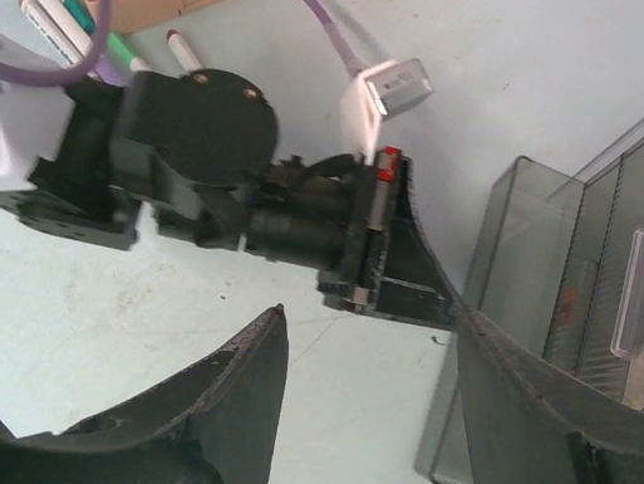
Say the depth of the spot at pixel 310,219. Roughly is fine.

31 centimetres

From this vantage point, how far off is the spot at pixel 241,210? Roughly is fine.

27 centimetres

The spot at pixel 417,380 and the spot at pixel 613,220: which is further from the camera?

The spot at pixel 417,380

